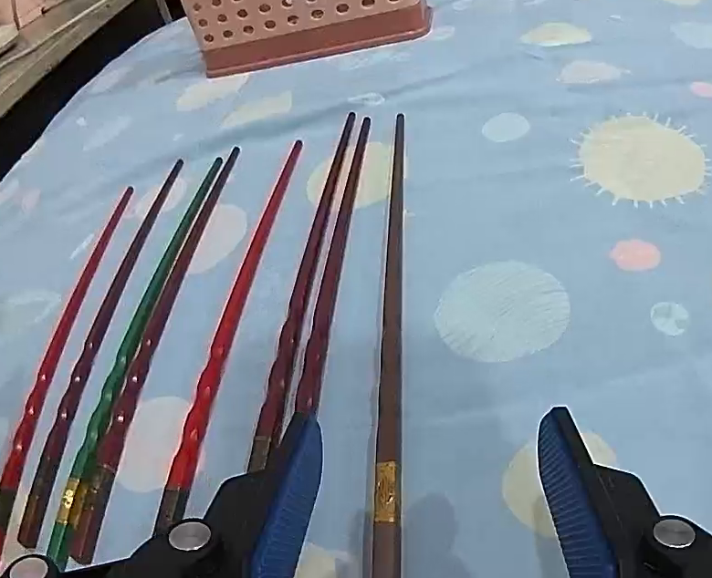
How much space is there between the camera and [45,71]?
483 mm

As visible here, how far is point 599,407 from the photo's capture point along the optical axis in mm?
166

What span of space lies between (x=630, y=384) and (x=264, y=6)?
0.36 meters

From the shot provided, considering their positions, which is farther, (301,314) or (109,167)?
(109,167)

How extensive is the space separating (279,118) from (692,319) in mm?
262

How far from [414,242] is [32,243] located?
27.0cm

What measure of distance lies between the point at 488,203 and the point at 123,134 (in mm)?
306

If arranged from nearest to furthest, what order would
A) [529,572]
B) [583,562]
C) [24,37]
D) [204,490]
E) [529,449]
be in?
[583,562] < [529,572] < [529,449] < [204,490] < [24,37]

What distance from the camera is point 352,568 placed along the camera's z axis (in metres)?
0.16

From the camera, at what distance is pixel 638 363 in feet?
0.56

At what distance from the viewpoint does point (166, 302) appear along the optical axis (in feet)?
0.85

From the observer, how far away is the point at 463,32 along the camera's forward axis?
1.217ft

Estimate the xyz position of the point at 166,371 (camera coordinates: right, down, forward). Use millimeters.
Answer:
(-81, 35, 230)

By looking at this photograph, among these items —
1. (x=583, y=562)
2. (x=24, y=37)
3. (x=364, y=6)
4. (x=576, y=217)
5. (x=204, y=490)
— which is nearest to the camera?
(x=583, y=562)

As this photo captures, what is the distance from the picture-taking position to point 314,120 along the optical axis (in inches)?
12.95

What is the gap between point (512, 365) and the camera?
187 millimetres

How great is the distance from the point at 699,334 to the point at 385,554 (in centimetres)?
12.8

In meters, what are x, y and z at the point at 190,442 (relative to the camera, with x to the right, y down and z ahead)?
(-0.062, 0.056, 0.199)

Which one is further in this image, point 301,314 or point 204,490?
point 301,314

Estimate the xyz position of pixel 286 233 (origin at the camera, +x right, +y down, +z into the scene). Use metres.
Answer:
(-0.033, -0.026, 0.266)

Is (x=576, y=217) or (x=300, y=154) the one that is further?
(x=300, y=154)

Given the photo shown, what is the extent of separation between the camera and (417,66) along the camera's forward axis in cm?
34.7

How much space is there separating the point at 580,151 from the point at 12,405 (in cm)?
30.8
